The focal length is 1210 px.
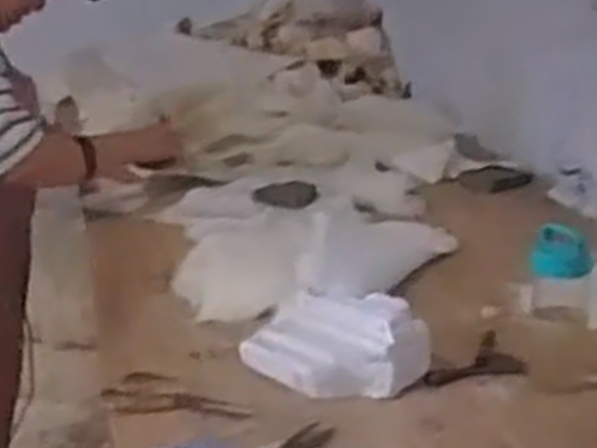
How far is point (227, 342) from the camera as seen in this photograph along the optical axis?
1667 mm

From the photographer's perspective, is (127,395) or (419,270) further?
(419,270)

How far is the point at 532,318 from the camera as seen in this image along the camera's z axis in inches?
61.84

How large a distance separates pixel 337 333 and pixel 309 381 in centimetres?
7.4

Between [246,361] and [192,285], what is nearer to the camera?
[246,361]

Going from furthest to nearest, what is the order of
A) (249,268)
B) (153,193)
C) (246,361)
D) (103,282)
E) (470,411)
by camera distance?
1. (153,193)
2. (103,282)
3. (249,268)
4. (246,361)
5. (470,411)

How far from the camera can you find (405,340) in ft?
4.891

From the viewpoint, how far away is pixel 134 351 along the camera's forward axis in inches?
69.88

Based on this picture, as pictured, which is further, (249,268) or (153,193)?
(153,193)

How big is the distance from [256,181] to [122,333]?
2.208ft

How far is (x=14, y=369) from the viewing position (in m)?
2.559

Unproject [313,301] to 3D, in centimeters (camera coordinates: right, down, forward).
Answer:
(1.9, 10.3, 160.3)

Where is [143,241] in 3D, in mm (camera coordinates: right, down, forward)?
(-291, 33, 2258)

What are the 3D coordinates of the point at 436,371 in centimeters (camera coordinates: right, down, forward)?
(17.5, 18.8, 153.4)

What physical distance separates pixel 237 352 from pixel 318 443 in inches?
11.11

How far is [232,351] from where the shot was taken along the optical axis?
163.0 cm

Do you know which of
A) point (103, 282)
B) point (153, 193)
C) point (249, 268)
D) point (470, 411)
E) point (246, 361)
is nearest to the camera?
point (470, 411)

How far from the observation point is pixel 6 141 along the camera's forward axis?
2349mm

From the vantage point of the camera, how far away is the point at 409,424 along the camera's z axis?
1.382 m

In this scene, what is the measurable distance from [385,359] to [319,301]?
0.545ft

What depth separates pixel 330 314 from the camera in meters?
1.553

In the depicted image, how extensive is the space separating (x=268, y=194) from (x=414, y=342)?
1013mm

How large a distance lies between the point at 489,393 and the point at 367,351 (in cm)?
15.8
